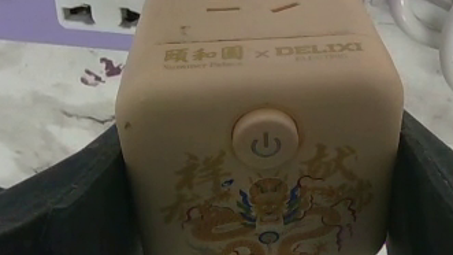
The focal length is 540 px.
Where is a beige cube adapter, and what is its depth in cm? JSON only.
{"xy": [260, 98], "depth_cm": 10.1}
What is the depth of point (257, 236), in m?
0.117
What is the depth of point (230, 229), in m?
0.115
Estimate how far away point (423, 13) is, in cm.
18.9
